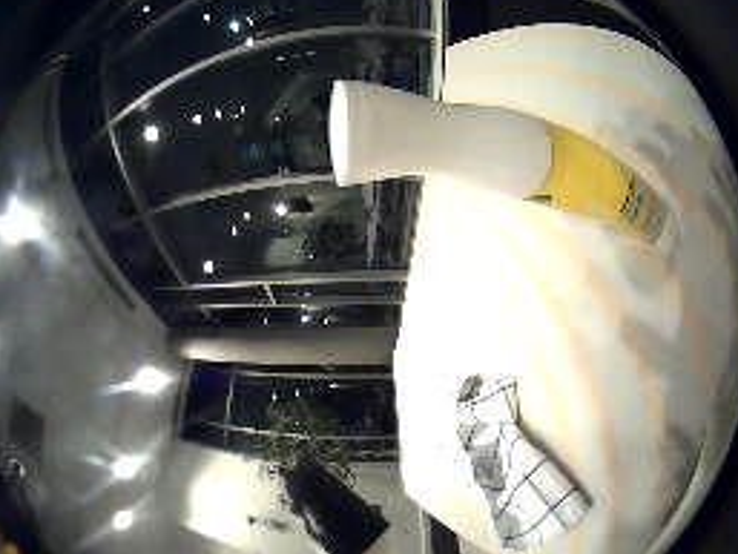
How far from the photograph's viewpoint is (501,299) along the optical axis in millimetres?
346

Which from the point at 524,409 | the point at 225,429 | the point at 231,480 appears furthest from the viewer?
the point at 225,429

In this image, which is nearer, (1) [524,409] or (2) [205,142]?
(1) [524,409]

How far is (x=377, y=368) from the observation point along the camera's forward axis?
334.7 centimetres

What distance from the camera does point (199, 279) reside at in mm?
2554

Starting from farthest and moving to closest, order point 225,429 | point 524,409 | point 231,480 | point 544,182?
point 225,429
point 231,480
point 524,409
point 544,182

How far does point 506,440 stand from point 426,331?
586mm

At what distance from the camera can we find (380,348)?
2.901 metres

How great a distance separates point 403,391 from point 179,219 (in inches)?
139.88

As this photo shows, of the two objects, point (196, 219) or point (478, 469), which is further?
point (196, 219)

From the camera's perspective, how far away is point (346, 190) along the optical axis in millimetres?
3024

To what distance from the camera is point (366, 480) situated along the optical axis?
217.4cm

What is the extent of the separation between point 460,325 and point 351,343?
2.557 metres

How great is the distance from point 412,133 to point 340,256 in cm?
334.4

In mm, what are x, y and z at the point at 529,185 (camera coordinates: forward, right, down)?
(92, 81, -48)

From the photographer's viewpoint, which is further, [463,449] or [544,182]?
[463,449]

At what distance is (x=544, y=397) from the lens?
0.212m

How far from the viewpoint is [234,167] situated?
2.623 metres

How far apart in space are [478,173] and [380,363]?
9.920 feet

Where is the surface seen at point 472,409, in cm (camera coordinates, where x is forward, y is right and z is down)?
(28.9, 16.6, 20.4)

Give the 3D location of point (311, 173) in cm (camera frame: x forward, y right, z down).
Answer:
(178.3, -48.8, -90.8)

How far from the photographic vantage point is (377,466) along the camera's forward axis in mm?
2364

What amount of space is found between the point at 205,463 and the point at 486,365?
13.577ft
